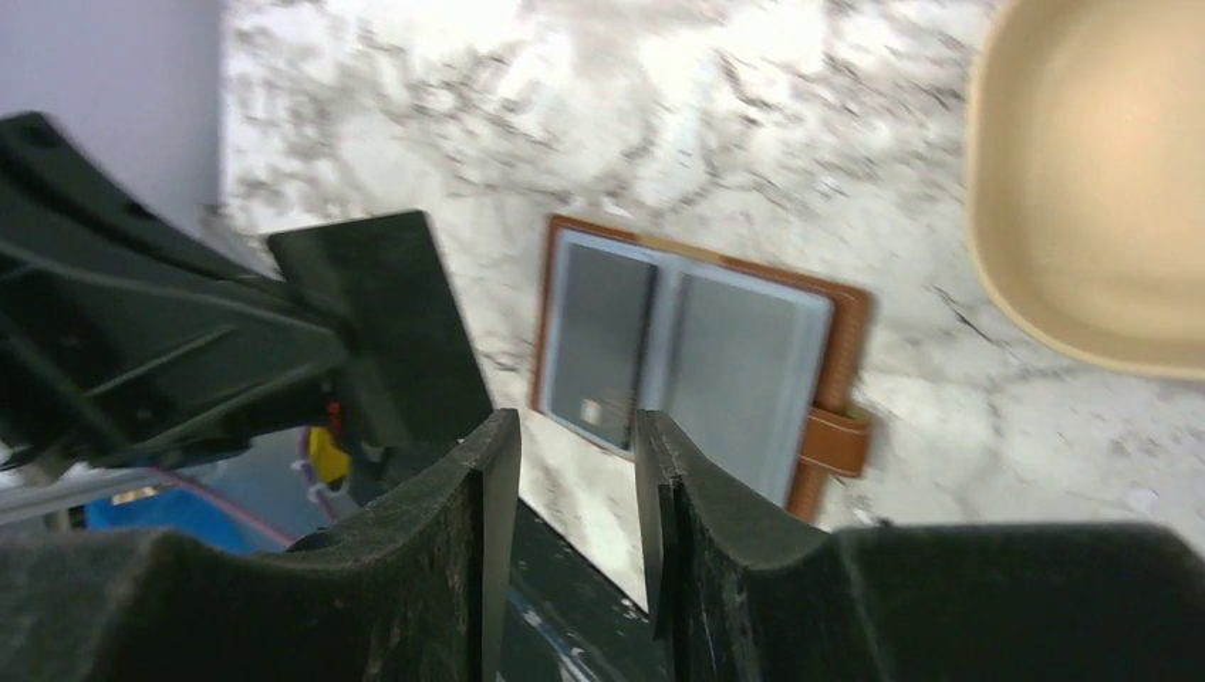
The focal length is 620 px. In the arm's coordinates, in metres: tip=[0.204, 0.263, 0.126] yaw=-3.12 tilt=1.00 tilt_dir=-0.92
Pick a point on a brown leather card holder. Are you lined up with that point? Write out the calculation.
Brown leather card holder: at (834, 448)
Going straight down, the gripper lands at: (770, 367)
Error right in the image ≈ 0.023 m
Error up in the image ≈ -0.027 m
Image right, in the arm's axes = (cos(yaw), sin(yaw)) = (cos(-3.12), sin(-3.12)) = (-1.000, -0.022)
Image up, in the arm's axes = (-sin(yaw), cos(yaw)) = (0.022, -1.000)
Move = error right · image right + error up · image up = 0.023 · (-1.000, -0.022) + (-0.027) · (0.022, -1.000) = (-0.024, 0.026) m
New position = tip + move = (0.204, 0.263) + (-0.024, 0.026) = (0.180, 0.289) m
Distance to move = √((-0.024)² + 0.026²) = 0.035 m
Lined up (within 0.02 m)? 0.035 ≥ 0.02, so no
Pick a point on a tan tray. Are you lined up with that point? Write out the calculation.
Tan tray: at (1086, 120)
Going straight down, the gripper lands at: (770, 367)
Error right in the image ≈ 0.086 m
Error up in the image ≈ 0.075 m
Image right, in the arm's axes = (cos(yaw), sin(yaw)) = (cos(-3.12), sin(-3.12)) = (-1.000, -0.022)
Image up, in the arm's axes = (-sin(yaw), cos(yaw)) = (0.022, -1.000)
Move = error right · image right + error up · image up = 0.086 · (-1.000, -0.022) + 0.075 · (0.022, -1.000) = (-0.084, -0.077) m
New position = tip + move = (0.204, 0.263) + (-0.084, -0.077) = (0.120, 0.186) m
Distance to move = √((-0.084)² + (-0.077)²) = 0.114 m
Lined up (within 0.02 m)? 0.114 ≥ 0.02, so no
